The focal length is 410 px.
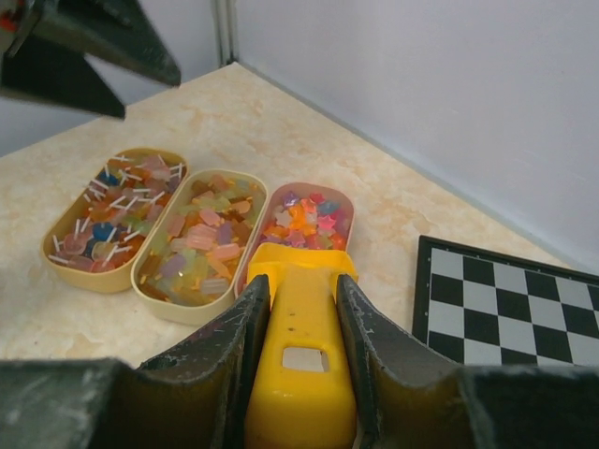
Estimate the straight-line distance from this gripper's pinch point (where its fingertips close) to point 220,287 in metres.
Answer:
0.277

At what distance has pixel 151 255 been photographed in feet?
1.382

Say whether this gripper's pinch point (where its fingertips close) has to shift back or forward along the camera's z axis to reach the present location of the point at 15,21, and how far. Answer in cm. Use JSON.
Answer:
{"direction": "forward", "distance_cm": 6.1}

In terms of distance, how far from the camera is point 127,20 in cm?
23.1

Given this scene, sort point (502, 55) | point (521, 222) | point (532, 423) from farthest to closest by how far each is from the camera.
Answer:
1. point (521, 222)
2. point (502, 55)
3. point (532, 423)

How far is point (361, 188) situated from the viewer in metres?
0.551

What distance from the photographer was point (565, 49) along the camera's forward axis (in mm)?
405

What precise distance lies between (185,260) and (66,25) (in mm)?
262

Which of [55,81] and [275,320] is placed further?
[55,81]

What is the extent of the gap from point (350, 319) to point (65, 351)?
37.8 centimetres

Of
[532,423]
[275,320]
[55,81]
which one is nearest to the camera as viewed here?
[532,423]

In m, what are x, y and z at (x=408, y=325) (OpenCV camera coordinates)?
(0.115, 0.106, 0.421)

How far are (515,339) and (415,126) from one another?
32.5cm

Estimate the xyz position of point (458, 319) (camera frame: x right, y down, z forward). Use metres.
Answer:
(0.162, 0.097, 0.404)

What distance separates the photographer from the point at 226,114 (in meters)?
0.644

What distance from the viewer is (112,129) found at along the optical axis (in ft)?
1.978

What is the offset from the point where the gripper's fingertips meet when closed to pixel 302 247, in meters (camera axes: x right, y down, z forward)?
(0.002, 0.004, 0.300)

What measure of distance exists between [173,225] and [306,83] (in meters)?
0.373

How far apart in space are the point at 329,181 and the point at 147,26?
0.347 metres

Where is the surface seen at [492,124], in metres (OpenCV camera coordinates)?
(0.245, -0.126, 0.501)

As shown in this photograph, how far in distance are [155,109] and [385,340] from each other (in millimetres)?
638

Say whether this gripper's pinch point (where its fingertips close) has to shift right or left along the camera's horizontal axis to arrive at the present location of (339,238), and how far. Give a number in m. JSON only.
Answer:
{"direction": "right", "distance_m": 0.043}

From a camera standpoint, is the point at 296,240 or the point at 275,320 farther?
the point at 296,240

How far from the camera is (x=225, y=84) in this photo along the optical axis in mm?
700

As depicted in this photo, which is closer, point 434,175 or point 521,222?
point 521,222

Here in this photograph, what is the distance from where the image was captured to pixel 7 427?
0.031 m

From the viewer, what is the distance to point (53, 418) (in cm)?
3.2
